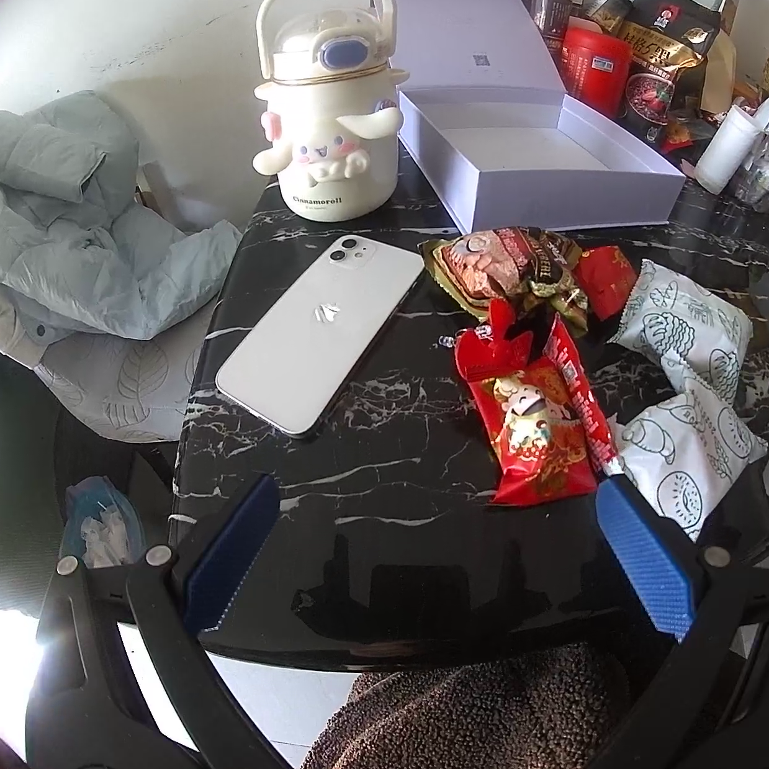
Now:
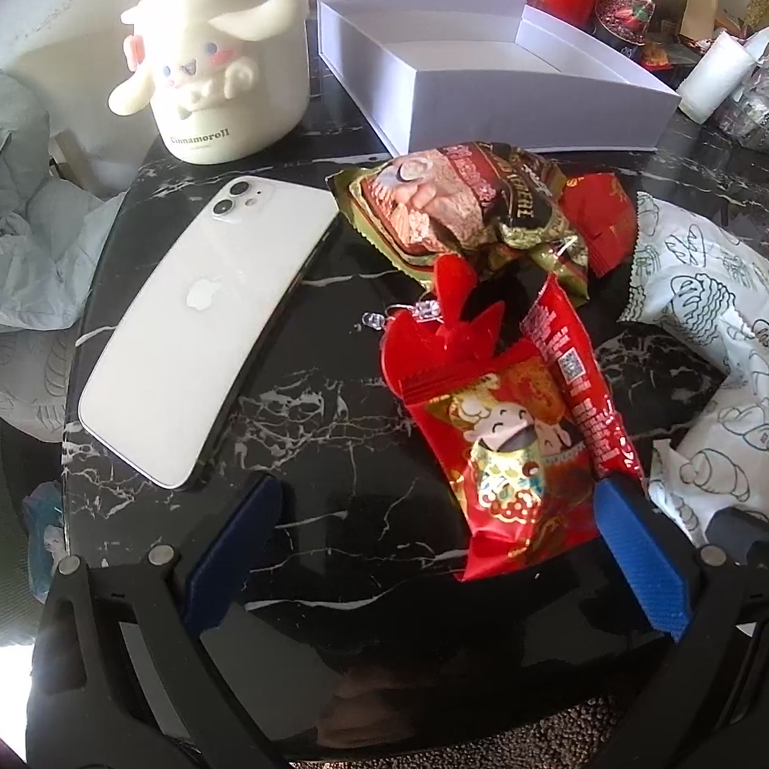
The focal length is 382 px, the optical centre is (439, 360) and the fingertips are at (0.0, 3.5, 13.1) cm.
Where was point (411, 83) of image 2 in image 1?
[475, 180]
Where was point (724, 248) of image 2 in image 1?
[694, 297]
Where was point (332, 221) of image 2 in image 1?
[419, 275]
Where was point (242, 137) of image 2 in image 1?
[350, 205]
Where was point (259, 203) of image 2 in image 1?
[366, 256]
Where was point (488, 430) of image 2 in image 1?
[517, 402]
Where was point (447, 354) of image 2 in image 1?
[494, 359]
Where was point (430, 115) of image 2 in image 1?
[489, 203]
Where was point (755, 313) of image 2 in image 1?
[711, 344]
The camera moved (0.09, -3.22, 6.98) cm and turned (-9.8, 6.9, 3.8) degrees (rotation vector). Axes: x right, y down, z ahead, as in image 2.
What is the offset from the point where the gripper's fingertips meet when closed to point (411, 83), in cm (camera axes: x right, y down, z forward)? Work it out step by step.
In image 1: (475, 180)
Lens distortion: too large to triangulate
Depth by eye ≈ 14.2 cm
Right of the camera ≈ -1.3 cm
Down from the camera ≈ -12.8 cm
Offset = (right, down, depth) - fingertips = (-1.3, -12.8, 14.2) - (0.0, 3.5, 13.1) = (-1.3, -16.3, 1.1) cm
Between the fingers? no
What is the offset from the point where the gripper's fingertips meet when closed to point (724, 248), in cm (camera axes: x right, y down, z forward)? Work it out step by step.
In image 1: (694, 297)
Lens distortion: too large to triangulate
Depth by eye ≈ 13.3 cm
Right of the camera ≈ 13.0 cm
Down from the camera ≈ -5.1 cm
Offset = (right, down, depth) - fingertips = (13.0, -5.1, 13.3) - (0.0, 3.5, 13.1) = (13.0, -8.6, 0.2) cm
Between the fingers? no
